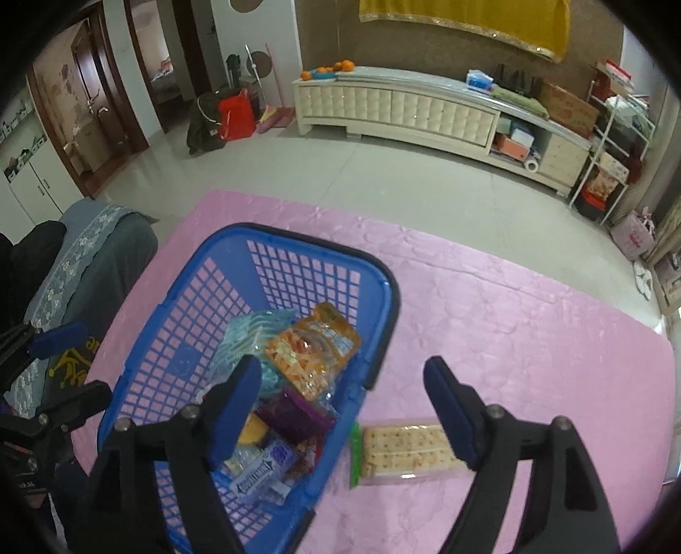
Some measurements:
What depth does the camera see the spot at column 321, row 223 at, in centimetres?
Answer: Approximately 39.2 centimetres.
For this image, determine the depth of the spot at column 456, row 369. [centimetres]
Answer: It's roughly 26.6 centimetres from the lens.
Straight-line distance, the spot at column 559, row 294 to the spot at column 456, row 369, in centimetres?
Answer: It comes to 22.8 centimetres.
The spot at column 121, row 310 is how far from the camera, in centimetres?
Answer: I'd say 33.0 centimetres.
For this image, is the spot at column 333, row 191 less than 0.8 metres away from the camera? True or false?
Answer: False.
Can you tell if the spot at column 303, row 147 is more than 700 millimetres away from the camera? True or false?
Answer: True.
